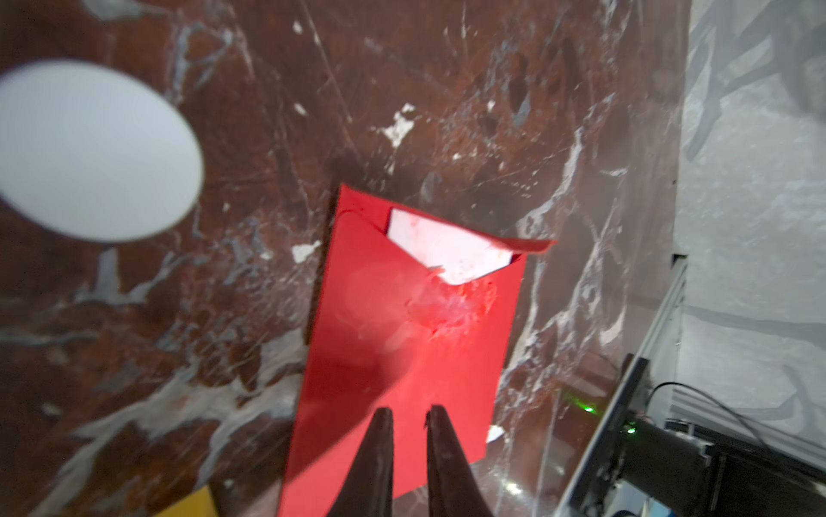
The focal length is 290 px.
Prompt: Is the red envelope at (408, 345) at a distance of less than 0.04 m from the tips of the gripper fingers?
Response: yes

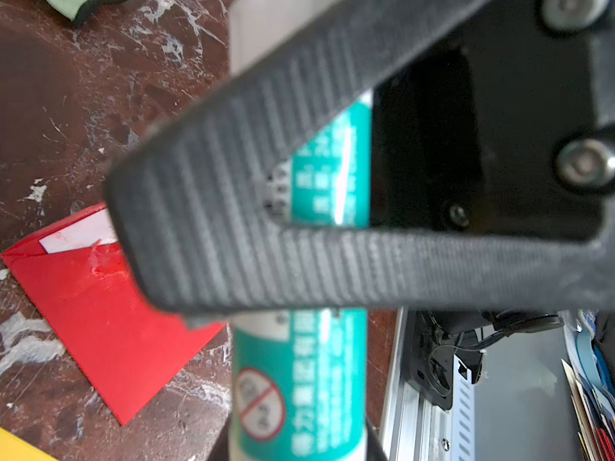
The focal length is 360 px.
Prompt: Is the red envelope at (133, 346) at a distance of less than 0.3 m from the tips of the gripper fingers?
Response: yes

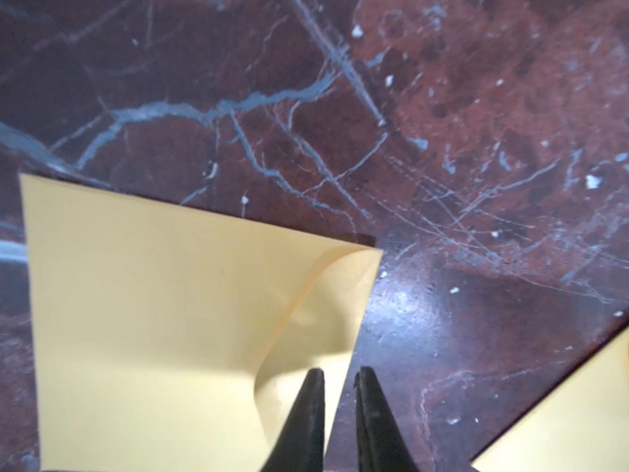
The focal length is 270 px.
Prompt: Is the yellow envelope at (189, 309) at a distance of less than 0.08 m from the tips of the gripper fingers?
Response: yes

